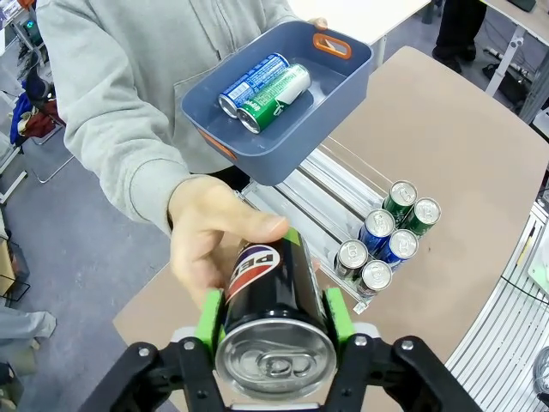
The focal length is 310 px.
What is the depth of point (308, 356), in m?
0.115
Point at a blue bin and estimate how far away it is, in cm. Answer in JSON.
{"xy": [269, 154], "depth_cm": 38.3}
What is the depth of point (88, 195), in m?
1.855
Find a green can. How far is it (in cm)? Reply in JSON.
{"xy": [260, 111], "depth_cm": 45.6}
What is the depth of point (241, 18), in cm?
51.5
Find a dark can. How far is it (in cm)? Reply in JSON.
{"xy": [275, 355], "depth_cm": 11.4}
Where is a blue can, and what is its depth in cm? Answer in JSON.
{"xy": [273, 64], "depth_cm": 48.9}
